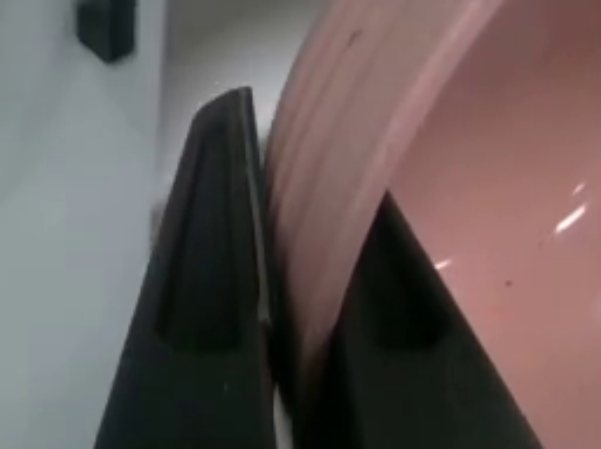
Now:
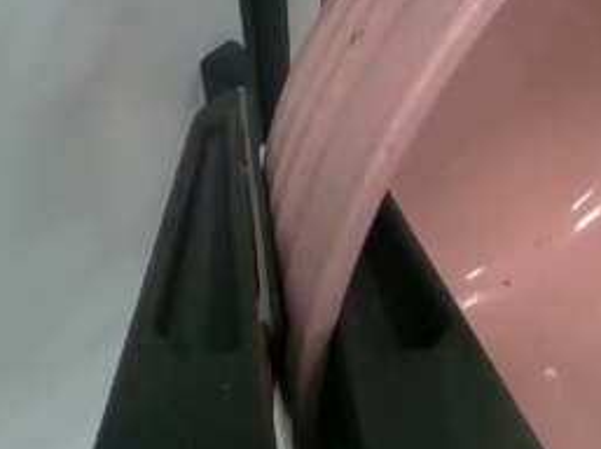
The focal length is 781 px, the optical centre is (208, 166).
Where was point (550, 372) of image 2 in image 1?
hidden
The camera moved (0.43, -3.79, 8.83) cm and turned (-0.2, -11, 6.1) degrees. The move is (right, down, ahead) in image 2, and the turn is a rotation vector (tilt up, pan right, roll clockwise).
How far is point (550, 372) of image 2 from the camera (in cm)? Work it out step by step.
Same point in image 1: hidden, so can't triangulate
Depth by eye ≈ 15.9 cm
